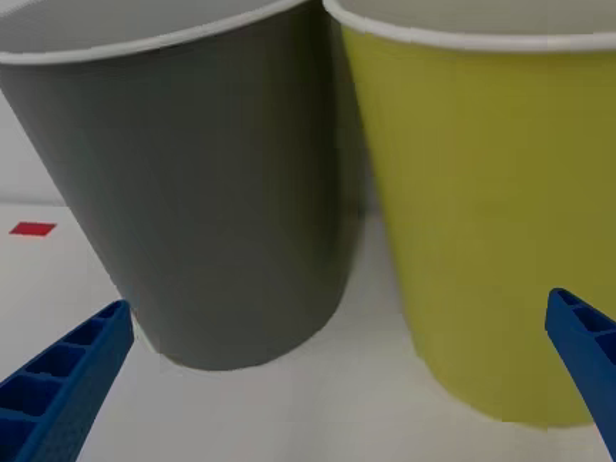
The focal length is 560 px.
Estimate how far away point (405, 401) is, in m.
0.330
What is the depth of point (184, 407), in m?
0.347
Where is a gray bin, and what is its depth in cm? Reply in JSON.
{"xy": [203, 143], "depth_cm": 26.9}
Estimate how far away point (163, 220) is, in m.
0.292
